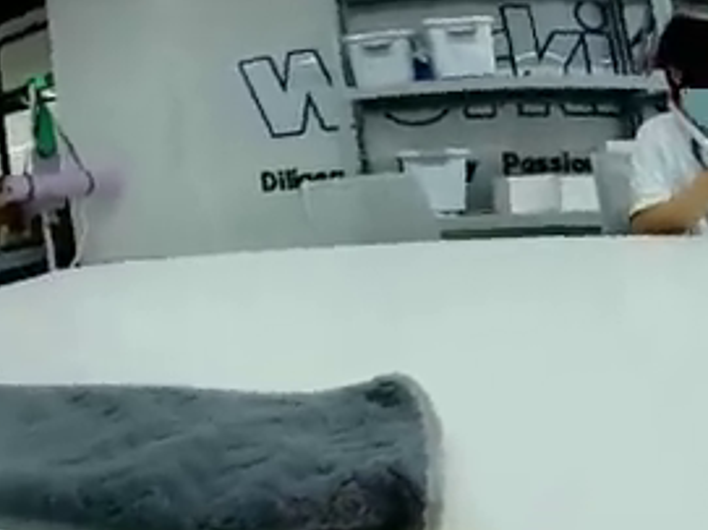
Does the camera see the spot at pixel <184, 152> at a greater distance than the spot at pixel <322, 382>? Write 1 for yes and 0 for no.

1

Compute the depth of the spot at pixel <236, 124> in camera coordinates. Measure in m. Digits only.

2.79

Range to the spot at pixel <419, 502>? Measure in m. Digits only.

0.20

